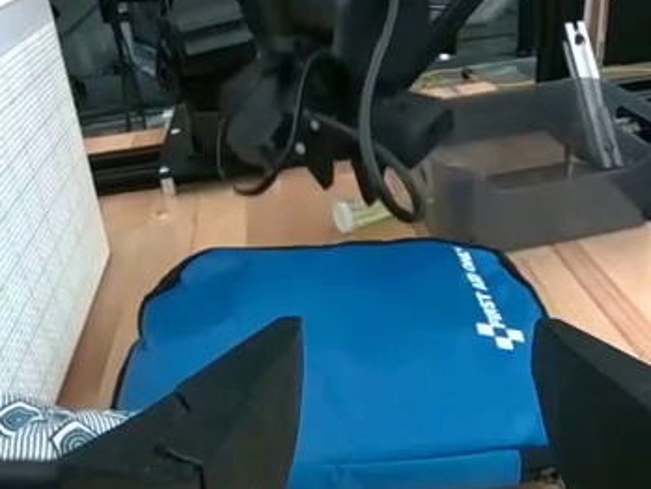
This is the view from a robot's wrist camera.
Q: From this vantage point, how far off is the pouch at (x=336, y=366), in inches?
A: Roughly 12.0 inches from the viewpoint.
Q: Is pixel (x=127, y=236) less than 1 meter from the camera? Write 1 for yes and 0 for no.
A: 1
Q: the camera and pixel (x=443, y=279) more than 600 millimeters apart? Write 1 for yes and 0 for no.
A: 0
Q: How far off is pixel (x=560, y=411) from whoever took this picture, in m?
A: I'd estimate 0.092 meters.
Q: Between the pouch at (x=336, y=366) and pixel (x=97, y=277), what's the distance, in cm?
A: It's about 25.3 centimeters.
